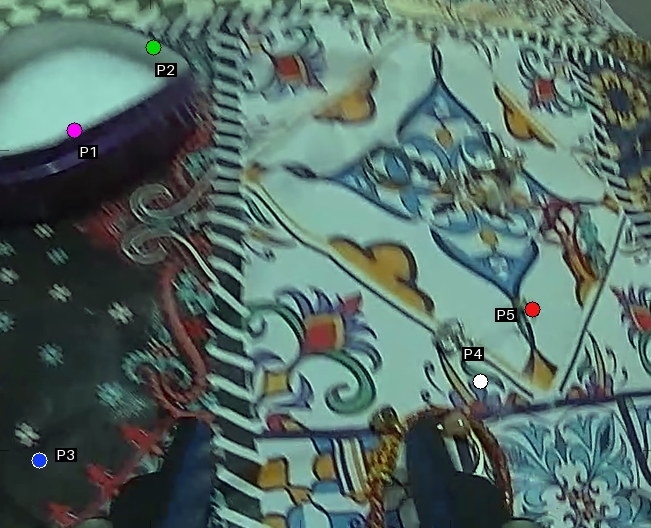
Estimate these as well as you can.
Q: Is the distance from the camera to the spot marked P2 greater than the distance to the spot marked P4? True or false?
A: True.
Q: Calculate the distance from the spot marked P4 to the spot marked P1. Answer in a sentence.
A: The Euclidean distance from the spot marked P4 to the spot marked P1 measures 15.6 cm.
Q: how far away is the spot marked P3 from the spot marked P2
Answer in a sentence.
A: A straight line from the spot marked P2 to the spot marked P3 would be 16.5 cm long.
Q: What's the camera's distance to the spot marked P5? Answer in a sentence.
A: Looking through the camera, the spot marked P5 is about 18.3 cm away.
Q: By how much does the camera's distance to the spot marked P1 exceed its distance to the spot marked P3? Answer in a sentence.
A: Taking the spot marked P3 as the reference, the spot marked P1 is farther away by 4.4 cm.
